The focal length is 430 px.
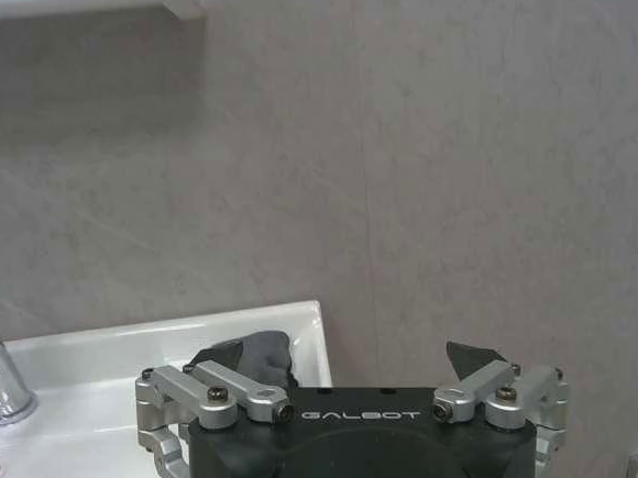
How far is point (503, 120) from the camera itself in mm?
549

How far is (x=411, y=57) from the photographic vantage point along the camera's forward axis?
1.693ft

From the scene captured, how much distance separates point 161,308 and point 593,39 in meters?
0.652

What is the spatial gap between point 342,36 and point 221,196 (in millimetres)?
239

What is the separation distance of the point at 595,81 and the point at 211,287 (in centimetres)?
56.4

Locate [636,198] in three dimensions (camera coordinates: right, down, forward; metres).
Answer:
(0.446, -0.057, 0.597)

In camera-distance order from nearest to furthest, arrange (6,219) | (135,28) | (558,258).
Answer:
(135,28)
(6,219)
(558,258)

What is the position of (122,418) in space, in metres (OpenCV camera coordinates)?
(-0.241, 0.220, 0.521)

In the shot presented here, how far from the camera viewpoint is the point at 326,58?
508 millimetres

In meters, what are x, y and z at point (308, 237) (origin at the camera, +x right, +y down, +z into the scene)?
(-0.014, -0.001, 0.577)

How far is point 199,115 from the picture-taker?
0.514 metres

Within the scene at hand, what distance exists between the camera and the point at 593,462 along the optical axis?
30.01 inches

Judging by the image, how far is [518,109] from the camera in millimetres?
546

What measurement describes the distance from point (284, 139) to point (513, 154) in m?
0.300

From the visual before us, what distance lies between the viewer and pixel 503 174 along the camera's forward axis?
572 millimetres

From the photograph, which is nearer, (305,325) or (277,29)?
(277,29)

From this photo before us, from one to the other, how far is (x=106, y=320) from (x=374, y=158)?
422 mm

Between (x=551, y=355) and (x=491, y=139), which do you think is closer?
(x=491, y=139)

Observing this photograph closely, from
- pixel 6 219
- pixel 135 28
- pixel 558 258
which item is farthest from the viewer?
pixel 558 258

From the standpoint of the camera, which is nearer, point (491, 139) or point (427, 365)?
point (491, 139)

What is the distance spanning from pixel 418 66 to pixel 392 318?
34.4 centimetres

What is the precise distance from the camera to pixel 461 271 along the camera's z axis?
615 millimetres

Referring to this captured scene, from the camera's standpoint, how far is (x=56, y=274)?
0.559m
